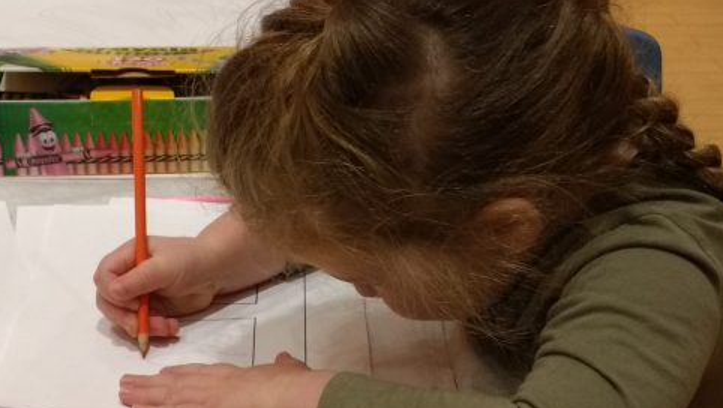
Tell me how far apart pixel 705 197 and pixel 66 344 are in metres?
0.42

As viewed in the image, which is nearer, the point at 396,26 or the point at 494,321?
the point at 396,26

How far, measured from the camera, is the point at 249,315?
2.45 ft

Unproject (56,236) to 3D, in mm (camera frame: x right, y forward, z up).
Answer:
(-238, 811, -25)

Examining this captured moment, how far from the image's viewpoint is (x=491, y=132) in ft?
1.84

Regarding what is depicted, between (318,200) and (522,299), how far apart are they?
15cm

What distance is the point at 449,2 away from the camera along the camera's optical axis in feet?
1.83

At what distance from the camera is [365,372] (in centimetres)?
67

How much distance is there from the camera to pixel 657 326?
558 mm

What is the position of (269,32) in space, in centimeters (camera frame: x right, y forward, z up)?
(-5, 62, 10)

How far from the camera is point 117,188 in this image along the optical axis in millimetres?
895

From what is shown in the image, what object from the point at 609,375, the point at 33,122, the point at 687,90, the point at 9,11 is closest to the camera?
the point at 609,375

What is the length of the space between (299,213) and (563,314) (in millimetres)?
162

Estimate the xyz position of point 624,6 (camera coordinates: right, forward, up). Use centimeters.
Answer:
(18, 71, 13)

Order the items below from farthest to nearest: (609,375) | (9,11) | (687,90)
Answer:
(687,90) → (9,11) → (609,375)

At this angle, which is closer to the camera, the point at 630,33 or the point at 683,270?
the point at 683,270

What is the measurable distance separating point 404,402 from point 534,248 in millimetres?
136

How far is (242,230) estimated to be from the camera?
76 cm

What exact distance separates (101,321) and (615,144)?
1.19 ft

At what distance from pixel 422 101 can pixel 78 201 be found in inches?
16.6

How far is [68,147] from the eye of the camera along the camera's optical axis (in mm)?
885

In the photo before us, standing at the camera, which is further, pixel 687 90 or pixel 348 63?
pixel 687 90

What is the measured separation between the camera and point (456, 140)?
1.83 ft
